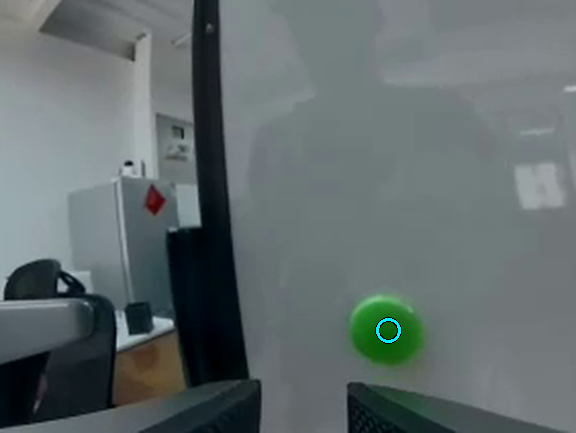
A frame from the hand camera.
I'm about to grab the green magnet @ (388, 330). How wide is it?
31 mm.
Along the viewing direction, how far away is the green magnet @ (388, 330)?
123 mm.
